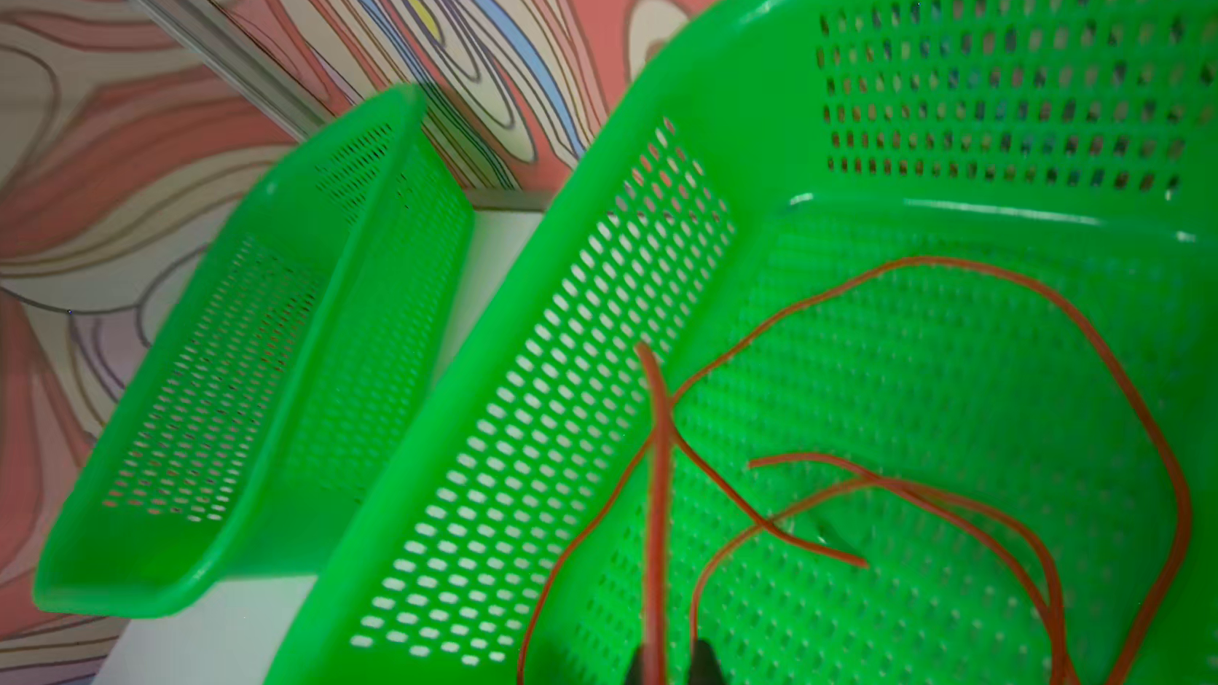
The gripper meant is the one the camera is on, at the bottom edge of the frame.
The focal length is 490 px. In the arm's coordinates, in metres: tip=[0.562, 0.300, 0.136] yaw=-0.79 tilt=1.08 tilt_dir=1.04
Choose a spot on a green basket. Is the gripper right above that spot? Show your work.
Green basket: at (281, 404)
Going straight down, the gripper lands at: (671, 669)
Gap right in the picture ≈ -0.236 m
Gap up in the picture ≈ 0.121 m
Picture right, in the arm's axes = (cos(yaw), sin(yaw)) = (cos(-0.79), sin(-0.79)) = (0.704, -0.710)
Picture up, in the arm's axes = (-sin(yaw), cos(yaw)) = (0.710, 0.704)
Move = gap right × picture right + gap up × picture up = -0.236 × (0.704, -0.710) + 0.121 × (0.710, 0.704) = (-0.080, 0.253) m
Goal = tip + move = (0.562, 0.300) + (-0.080, 0.253) = (0.482, 0.553) m
Length of the move = √((-0.080)² + 0.253²) = 0.265 m
Lined up (within 0.02 m)? 0.265 ≥ 0.02, so no
